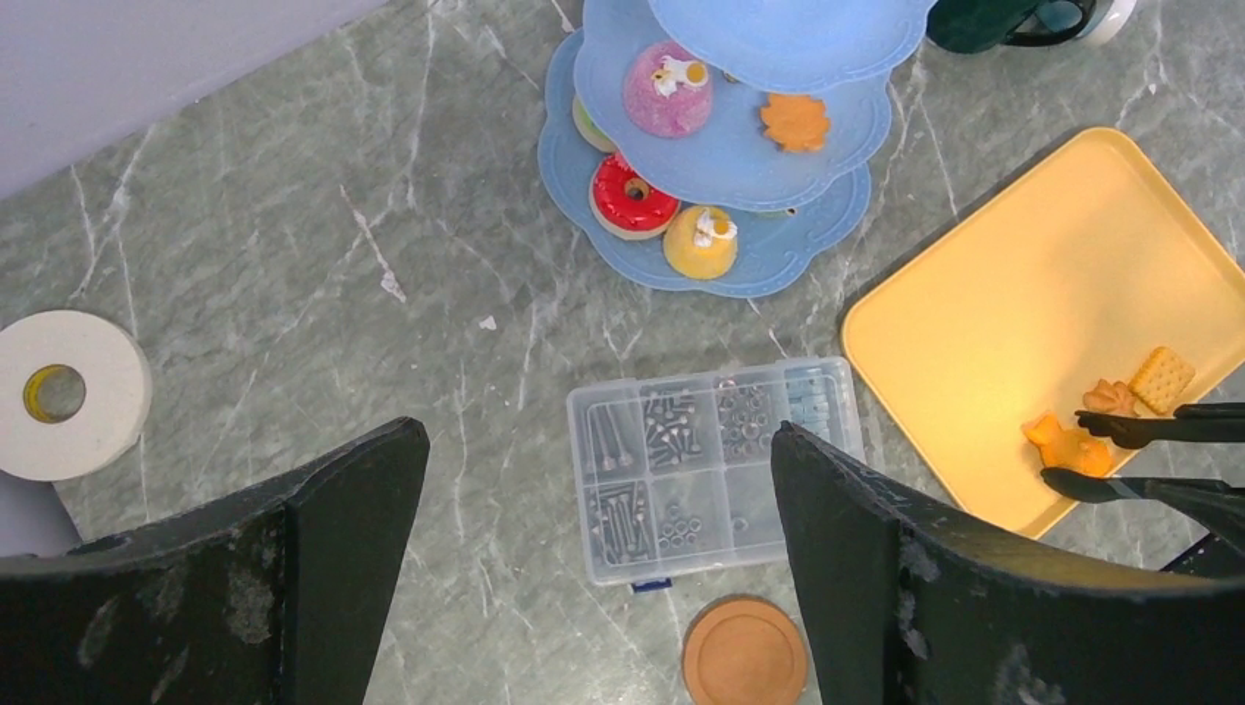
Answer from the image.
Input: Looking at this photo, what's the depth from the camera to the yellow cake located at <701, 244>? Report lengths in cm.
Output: approximately 45.4 centimetres
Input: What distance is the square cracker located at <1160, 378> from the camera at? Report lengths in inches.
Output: approximately 19.5 inches
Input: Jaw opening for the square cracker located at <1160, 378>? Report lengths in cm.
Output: approximately 3.8 centimetres
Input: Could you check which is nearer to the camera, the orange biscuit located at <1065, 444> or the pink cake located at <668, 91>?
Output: the pink cake
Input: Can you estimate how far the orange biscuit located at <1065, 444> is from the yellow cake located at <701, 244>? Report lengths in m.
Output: approximately 0.322 metres
